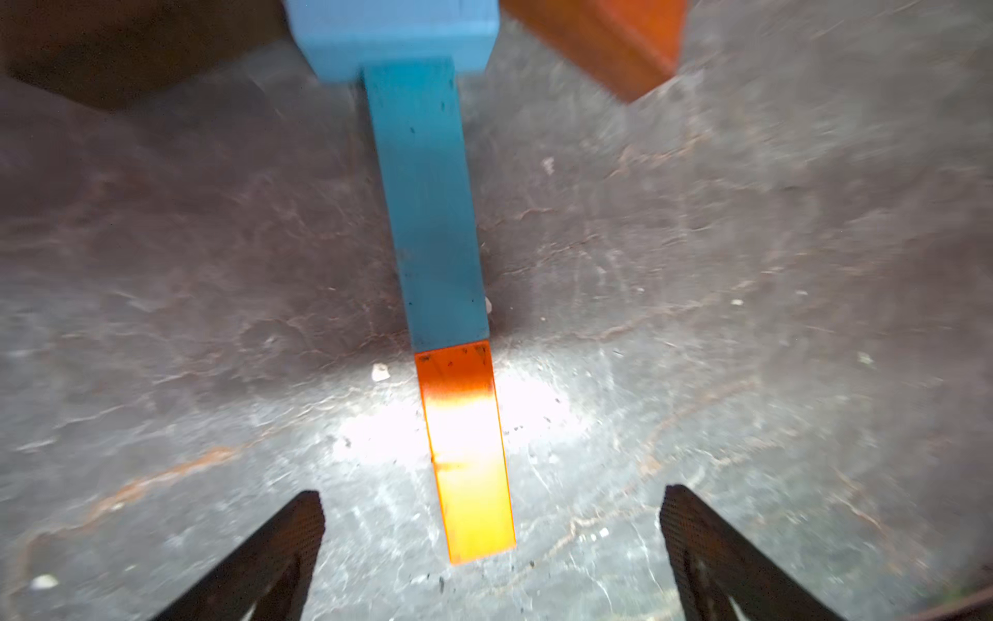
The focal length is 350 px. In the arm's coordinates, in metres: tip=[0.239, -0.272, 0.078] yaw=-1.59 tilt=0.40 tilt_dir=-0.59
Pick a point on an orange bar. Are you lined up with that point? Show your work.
Orange bar: at (468, 457)
Where the gripper would land: (468, 425)
Gap right in the image ≈ 0.000 m
Gap up in the image ≈ -0.013 m
Image right, in the arm's axes = (cos(yaw), sin(yaw)) = (cos(-1.59), sin(-1.59)) = (-0.019, -1.000)
Image up, in the arm's axes = (-sin(yaw), cos(yaw)) = (1.000, -0.019)
Move = gap right * image right + gap up * image up = 0.000 * (-0.019, -1.000) + (-0.013) * (1.000, -0.019) = (-0.013, 0.000) m
Goal = tip + move = (0.239, -0.272) + (-0.013, 0.000) = (0.226, -0.272) m
Length of the move = sqrt((-0.013)^2 + 0.000^2) = 0.013 m
Lined up (within 0.02 m)? 0.013 < 0.02, so yes
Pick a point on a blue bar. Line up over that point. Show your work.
Blue bar: at (430, 215)
Where the gripper would land: (468, 425)
Gap right in the image ≈ -0.012 m
Gap up in the image ≈ 0.076 m
Image right, in the arm's axes = (cos(yaw), sin(yaw)) = (cos(-1.59), sin(-1.59)) = (-0.019, -1.000)
Image up, in the arm's axes = (-sin(yaw), cos(yaw)) = (1.000, -0.019)
Move = gap right * image right + gap up * image up = -0.012 * (-0.019, -1.000) + 0.076 * (1.000, -0.019) = (0.076, 0.011) m
Goal = tip + move = (0.239, -0.272) + (0.076, 0.011) = (0.315, -0.261) m
Length of the move = sqrt(0.076^2 + 0.011^2) = 0.077 m
Lined up already (within 0.02 m)? 0.077 >= 0.02, so no
